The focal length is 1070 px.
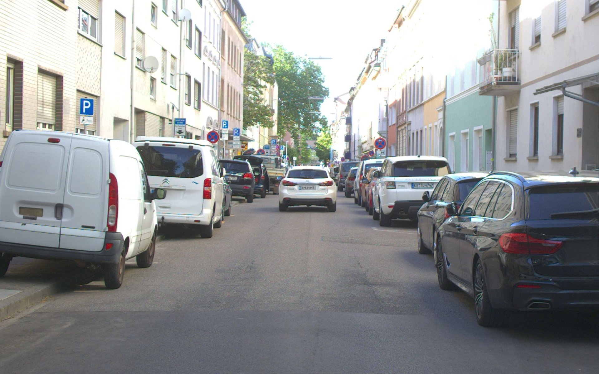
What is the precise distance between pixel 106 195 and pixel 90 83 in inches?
659

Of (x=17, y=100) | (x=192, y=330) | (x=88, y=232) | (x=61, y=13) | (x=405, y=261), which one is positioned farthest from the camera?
(x=61, y=13)

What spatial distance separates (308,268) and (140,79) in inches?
869

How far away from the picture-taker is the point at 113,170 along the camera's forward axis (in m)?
12.3

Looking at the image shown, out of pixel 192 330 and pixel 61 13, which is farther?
pixel 61 13

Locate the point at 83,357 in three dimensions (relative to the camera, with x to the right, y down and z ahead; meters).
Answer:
(-1.69, 1.37, 8.43)

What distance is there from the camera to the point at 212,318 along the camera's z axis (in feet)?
34.2

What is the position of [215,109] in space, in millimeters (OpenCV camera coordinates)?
(-4695, -4146, 60859)

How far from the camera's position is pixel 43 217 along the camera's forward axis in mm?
12209

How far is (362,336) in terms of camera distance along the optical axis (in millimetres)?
9434

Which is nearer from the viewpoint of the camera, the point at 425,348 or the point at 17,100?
the point at 425,348

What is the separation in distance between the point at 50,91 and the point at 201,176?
5015 millimetres

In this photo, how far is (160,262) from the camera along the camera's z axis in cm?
1572

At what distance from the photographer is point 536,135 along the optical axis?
1143 inches

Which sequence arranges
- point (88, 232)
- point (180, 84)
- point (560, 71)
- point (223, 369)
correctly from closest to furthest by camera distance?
1. point (223, 369)
2. point (88, 232)
3. point (560, 71)
4. point (180, 84)

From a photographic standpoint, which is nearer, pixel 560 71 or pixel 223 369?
pixel 223 369

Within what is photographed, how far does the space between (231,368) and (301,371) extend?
1.82 feet

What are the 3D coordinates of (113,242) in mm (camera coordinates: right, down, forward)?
(-2114, 682, 12290)

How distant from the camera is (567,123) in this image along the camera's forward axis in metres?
25.8

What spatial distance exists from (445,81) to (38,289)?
40.9 m

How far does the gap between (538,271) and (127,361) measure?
11.7 ft

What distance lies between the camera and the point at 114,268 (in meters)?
12.8

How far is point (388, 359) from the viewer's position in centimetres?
855
